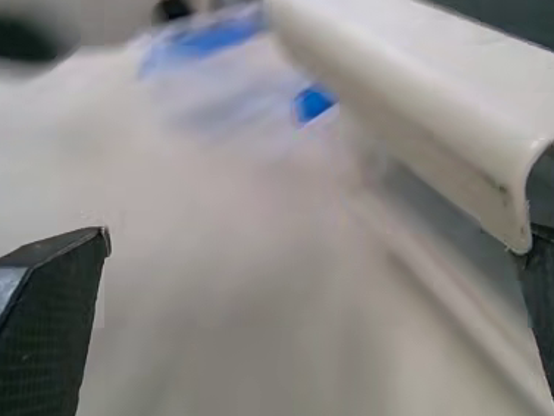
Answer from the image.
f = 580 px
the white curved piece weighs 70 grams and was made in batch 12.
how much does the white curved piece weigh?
it weighs 70 grams.
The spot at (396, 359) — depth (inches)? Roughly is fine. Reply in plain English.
Looks like 10 inches.
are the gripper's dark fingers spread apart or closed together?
they're spread apart.
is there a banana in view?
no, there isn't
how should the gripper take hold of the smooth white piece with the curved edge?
gently, so it doesn't slip
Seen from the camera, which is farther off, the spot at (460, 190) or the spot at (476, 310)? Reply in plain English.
the spot at (476, 310)
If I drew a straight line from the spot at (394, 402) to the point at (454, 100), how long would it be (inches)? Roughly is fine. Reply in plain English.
Around 7 inches, point to point.
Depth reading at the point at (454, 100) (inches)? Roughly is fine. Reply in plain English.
4 inches, roughly.
